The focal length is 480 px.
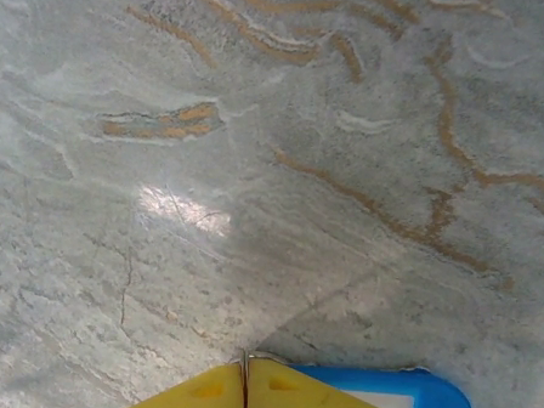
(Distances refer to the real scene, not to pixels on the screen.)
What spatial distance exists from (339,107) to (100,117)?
0.149ft

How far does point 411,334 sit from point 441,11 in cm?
5.7

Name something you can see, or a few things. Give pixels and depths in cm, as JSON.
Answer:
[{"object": "blue key", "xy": [421, 400], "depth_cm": 9.4}]

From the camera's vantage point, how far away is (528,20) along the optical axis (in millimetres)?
71

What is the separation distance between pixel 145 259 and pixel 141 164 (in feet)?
0.069

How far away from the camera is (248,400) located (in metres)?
0.075

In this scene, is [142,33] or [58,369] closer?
[142,33]

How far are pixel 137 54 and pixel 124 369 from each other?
2.87 inches

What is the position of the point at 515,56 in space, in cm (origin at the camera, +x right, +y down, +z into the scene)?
(3.6, -2.2, 7.3)

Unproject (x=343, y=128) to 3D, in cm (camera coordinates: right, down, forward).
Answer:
(1.2, -1.3, 8.2)

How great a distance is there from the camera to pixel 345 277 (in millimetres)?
91

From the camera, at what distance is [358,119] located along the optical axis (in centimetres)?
8.1

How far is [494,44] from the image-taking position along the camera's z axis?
0.073m

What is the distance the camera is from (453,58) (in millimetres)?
75

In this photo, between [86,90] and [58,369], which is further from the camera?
[58,369]

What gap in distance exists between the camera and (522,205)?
0.264 feet

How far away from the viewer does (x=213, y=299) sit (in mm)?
99
